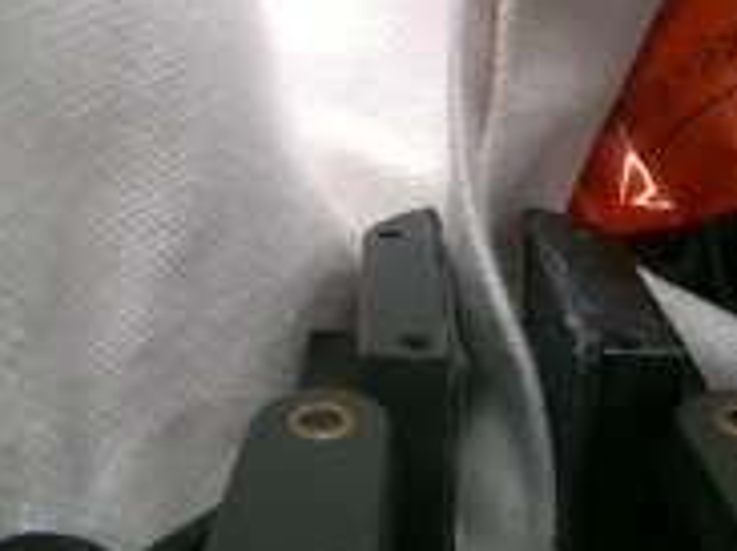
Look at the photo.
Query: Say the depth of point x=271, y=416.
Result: ~74 mm.
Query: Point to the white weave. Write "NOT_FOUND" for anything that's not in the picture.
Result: x=489, y=295
